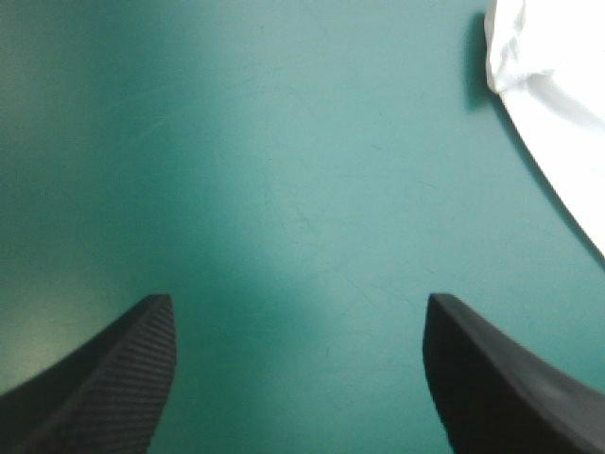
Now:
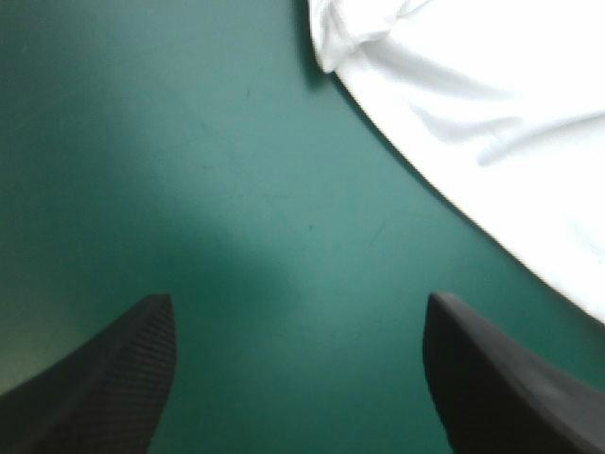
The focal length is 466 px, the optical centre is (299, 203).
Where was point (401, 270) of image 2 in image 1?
[522, 287]
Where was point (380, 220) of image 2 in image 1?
[510, 239]
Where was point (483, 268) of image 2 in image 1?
[599, 306]
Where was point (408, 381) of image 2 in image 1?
hidden
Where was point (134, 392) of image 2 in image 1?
on the gripper
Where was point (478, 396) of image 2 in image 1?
on the gripper
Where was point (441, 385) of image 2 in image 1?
on the gripper
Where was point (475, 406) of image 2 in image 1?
on the gripper
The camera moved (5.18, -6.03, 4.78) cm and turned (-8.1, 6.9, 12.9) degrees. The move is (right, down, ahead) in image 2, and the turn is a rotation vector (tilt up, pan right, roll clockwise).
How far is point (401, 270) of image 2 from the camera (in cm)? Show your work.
Same point in image 1: (522, 287)
Lens distortion: small
With the camera's turn undone = (522, 287) rotated by (8.1, -6.9, -12.9) degrees = (460, 176)
Disparity in y = 176 - 270 = -94 px
Pixels from centre = 176 - 203 = -27 px
Depth = (focal length · move down - pixels from centre · move ahead) / disparity = (466 · (-6.03) - (-27) · 4.78) / (-94) = (-2809.98 - (-129.06)) / (-94) = -2680.92 / (-94) = 28.5 cm
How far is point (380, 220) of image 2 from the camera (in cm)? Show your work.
Same point in image 1: (510, 239)
Lens distortion: small
With the camera's turn undone = (510, 239) rotated by (8.1, -6.9, -12.9) degrees = (442, 133)
Disparity in y = 133 - 220 = -87 px
Pixels from centre = 133 - 203 = -70 px
Depth = (focal length · move down - pixels from centre · move ahead) / disparity = (466 · (-6.03) - (-70) · 4.78) / (-87) = (-2809.98 - (-334.6)) / (-87) = -2475.38 / (-87) = 28.5 cm
